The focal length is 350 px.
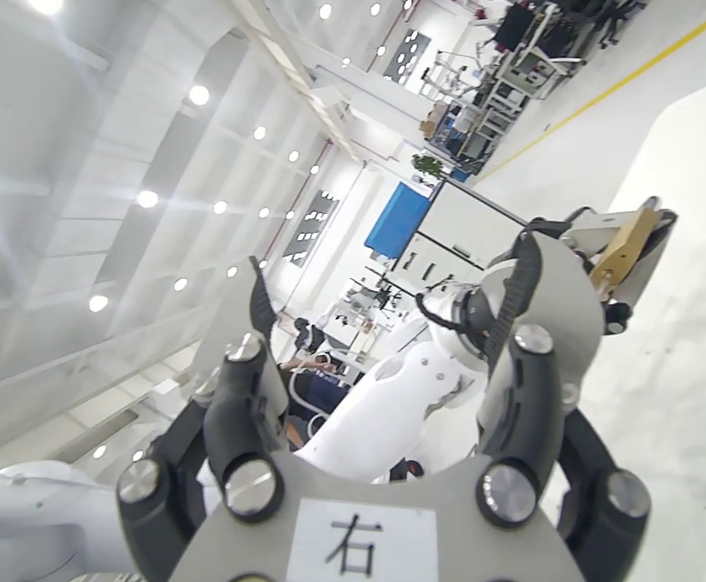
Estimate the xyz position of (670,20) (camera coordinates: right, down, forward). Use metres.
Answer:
(2.297, -1.935, 2.088)

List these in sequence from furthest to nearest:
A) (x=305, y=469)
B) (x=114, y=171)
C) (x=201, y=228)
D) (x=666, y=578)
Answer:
(x=201, y=228) → (x=114, y=171) → (x=666, y=578) → (x=305, y=469)

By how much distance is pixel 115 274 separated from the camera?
3.99m

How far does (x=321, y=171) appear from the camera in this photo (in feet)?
20.00

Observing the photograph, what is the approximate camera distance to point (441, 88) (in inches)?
205.40

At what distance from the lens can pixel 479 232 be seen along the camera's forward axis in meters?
1.98

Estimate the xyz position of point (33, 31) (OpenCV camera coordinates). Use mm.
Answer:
(-2174, -1732, 2116)

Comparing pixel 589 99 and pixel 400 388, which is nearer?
pixel 400 388

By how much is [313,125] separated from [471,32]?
2.98 metres

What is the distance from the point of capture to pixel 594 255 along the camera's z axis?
0.18 m

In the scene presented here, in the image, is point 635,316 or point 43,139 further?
point 43,139

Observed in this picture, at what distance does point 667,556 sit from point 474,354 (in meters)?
0.18

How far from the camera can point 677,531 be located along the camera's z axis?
0.23m

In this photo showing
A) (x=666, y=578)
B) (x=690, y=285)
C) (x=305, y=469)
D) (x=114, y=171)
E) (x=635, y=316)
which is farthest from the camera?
(x=114, y=171)

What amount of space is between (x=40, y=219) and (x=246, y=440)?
156.11 inches

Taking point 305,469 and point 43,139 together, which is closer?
point 305,469

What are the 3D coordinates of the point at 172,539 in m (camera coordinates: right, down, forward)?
(-0.034, 0.047, 0.070)

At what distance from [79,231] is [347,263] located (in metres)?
3.75

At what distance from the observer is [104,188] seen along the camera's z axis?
3270 millimetres

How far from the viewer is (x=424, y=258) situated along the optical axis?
205.1cm

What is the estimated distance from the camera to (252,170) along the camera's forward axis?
5.12 metres

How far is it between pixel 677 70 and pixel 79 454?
6.40 meters

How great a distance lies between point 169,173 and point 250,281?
14.455 ft
